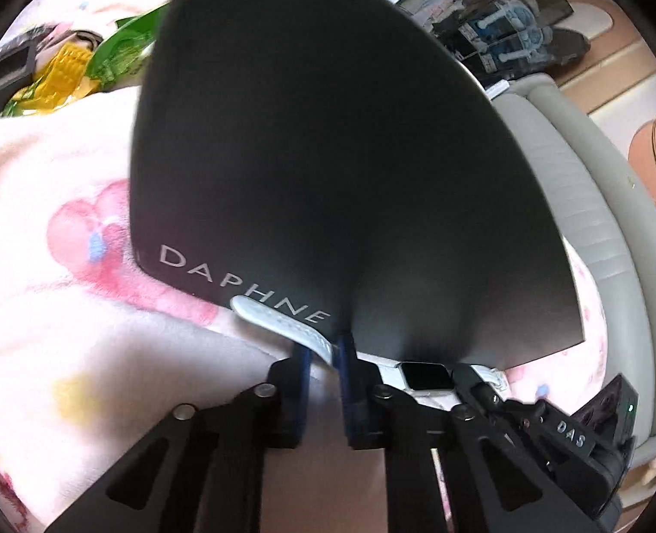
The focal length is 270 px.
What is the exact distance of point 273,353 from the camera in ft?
0.349

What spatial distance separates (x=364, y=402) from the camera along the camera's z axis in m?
0.076

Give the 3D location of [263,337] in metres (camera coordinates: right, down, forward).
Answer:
(-0.027, 0.030, 0.108)

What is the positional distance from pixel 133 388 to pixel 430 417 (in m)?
0.104

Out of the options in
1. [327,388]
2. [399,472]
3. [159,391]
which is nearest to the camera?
[399,472]

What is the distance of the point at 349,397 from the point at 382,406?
11 mm

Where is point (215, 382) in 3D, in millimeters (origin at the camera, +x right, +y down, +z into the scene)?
(-44, 45, 89)

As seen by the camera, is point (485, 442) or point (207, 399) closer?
point (485, 442)

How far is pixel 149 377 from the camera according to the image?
0.076m

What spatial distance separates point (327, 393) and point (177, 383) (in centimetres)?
6.6

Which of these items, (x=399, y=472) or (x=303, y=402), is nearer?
(x=399, y=472)

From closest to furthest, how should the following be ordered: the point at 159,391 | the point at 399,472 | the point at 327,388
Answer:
the point at 399,472, the point at 159,391, the point at 327,388

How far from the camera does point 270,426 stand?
0.221 ft

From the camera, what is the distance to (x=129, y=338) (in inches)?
3.07

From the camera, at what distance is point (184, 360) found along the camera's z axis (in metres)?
0.087

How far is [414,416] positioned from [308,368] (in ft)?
0.146

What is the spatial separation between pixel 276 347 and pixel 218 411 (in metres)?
0.045

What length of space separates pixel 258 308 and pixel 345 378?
0.042 metres

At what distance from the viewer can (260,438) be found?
6.3 cm

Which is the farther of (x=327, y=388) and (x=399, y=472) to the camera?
(x=327, y=388)

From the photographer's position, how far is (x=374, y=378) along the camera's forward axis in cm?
8.7

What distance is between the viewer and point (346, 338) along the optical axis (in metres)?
0.107

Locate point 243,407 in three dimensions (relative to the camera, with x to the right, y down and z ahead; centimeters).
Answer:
(-2.6, 4.3, 7.0)
